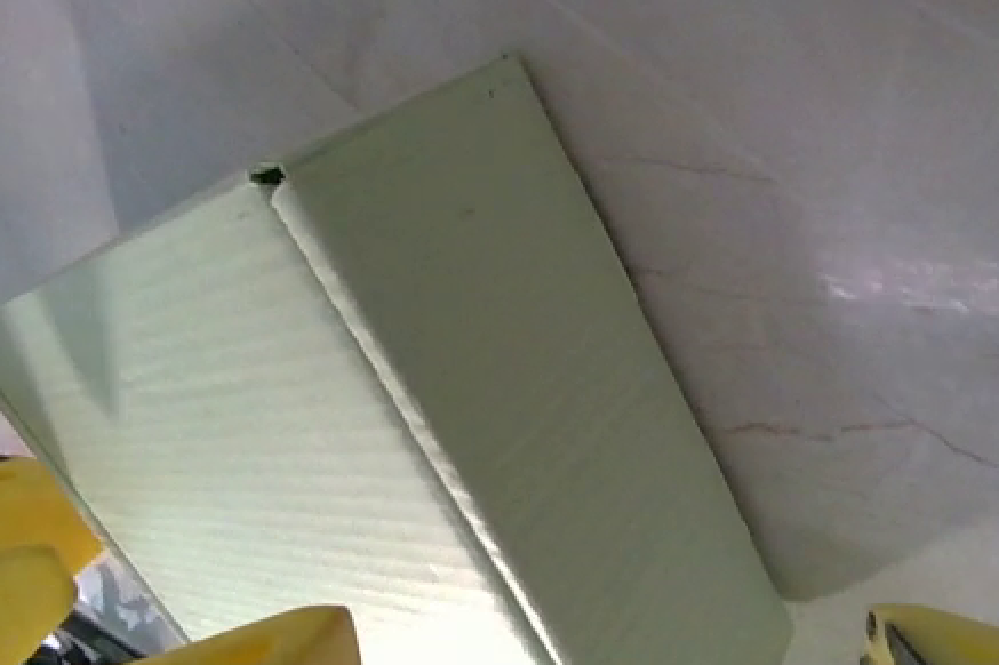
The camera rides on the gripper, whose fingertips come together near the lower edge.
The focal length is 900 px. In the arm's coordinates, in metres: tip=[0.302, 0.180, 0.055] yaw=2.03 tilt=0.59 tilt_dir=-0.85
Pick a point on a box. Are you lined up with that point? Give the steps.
Box: at (371, 385)
Spot straight below the gripper: (787, 403)
Gap right in the picture ≈ -0.035 m
Gap up in the picture ≈ 0.017 m
Picture right, in the arm's axes = (cos(yaw), sin(yaw)) = (cos(2.03), sin(2.03)) = (-0.443, 0.896)
Picture up, in the arm's axes = (-sin(yaw), cos(yaw)) = (-0.896, -0.443)
Move = gap right · picture right + gap up · picture up = -0.035 · (-0.443, 0.896) + 0.017 · (-0.896, -0.443) = (0.000, -0.039) m
Goal = tip + move = (0.302, 0.180) + (0.000, -0.039) = (0.302, 0.141) m
Length of the move = √(0.000² + (-0.039)²) = 0.039 m
Lined up (within 0.02 m)? 0.039 ≥ 0.02, so no
